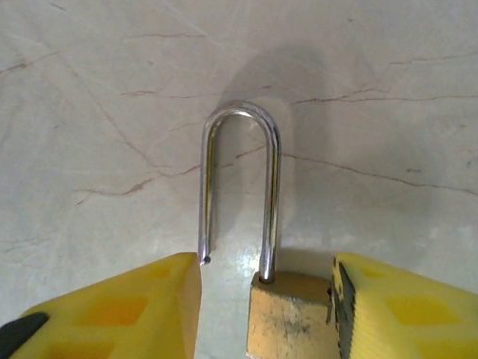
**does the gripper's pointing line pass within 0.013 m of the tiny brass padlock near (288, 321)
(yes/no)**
No.

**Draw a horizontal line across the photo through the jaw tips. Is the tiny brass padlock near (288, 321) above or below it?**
Below.

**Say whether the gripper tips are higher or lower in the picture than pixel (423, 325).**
Higher.

